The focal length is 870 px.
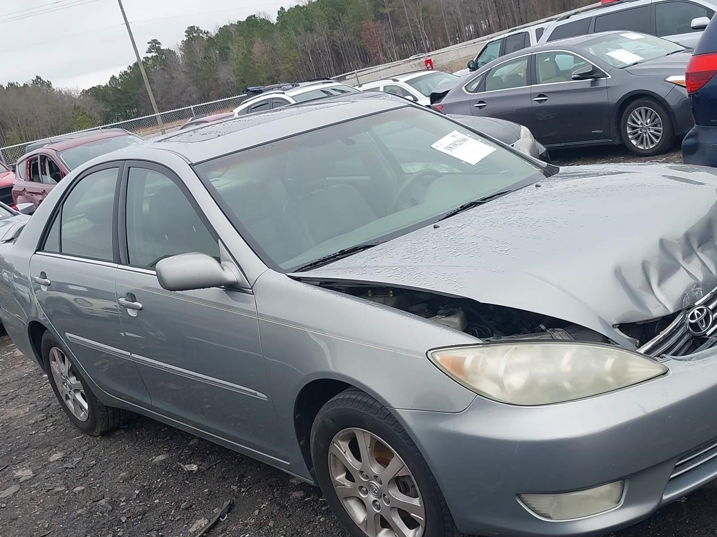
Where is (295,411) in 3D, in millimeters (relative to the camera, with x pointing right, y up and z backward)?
(-241, -549, -3340)

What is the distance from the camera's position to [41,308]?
5.26 m

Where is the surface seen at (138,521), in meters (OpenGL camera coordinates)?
(-1.07, -1.24, -4.29)

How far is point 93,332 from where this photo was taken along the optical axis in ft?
15.5

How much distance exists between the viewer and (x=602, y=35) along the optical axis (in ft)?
36.0

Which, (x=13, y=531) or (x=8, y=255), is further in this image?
(x=8, y=255)

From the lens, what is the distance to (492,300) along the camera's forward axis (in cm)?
278

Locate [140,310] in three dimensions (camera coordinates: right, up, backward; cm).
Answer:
(-101, -20, -415)

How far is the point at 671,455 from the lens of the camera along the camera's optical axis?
8.51 feet

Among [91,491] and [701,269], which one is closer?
[701,269]

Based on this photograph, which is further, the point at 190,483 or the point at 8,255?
the point at 8,255

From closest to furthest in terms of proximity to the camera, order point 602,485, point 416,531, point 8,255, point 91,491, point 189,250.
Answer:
1. point 602,485
2. point 416,531
3. point 189,250
4. point 91,491
5. point 8,255

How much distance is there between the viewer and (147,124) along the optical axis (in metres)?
44.0

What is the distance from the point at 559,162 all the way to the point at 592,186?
8.00 metres

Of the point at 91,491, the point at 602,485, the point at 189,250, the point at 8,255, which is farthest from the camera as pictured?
the point at 8,255

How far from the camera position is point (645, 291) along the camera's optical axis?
2.84 m

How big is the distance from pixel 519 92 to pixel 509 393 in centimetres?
922

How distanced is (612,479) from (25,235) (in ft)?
13.8

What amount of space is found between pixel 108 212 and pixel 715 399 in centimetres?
314

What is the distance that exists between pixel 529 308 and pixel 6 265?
410 cm

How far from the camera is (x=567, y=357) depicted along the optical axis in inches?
104

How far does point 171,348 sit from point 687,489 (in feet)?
7.65

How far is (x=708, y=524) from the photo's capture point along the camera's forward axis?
3003 millimetres
